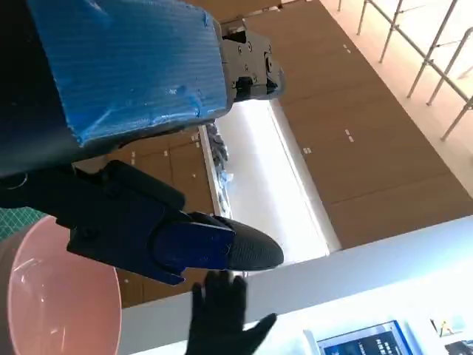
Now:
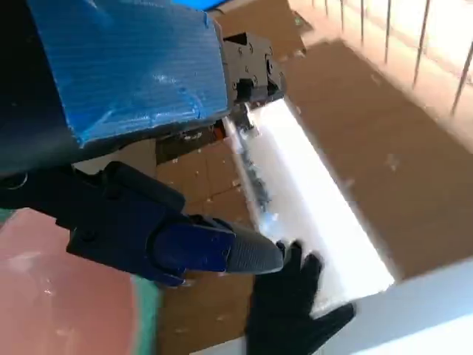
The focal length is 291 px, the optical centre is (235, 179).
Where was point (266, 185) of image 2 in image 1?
[225, 143]
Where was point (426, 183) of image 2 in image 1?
[377, 159]
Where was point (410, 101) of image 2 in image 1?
[375, 77]
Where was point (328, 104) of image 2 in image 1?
[297, 68]
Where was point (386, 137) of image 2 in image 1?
[348, 110]
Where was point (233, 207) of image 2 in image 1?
[189, 162]
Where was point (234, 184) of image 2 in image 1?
[192, 139]
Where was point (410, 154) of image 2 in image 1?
[367, 129]
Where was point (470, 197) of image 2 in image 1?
[411, 176]
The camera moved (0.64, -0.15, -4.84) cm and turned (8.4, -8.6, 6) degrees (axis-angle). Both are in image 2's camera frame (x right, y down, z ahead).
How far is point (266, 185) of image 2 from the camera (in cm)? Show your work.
Match in image 1: (225, 143)
Lens distortion: small
Without the rotation = (225, 143) rotated by (-8.4, 8.6, -6) degrees = (267, 185)
Shift in x = 267 − 266 = 1 px, too small to triangulate
Estimated depth ≈ 279.0 cm
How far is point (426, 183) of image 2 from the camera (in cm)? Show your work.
Match in image 1: (377, 159)
Lens distortion: small
Without the rotation = (377, 159) rotated by (-8.4, 8.6, -6) degrees = (434, 183)
Shift in x = 434 − 426 = 8 px, too small to triangulate
Estimated depth ≈ 179.8 cm
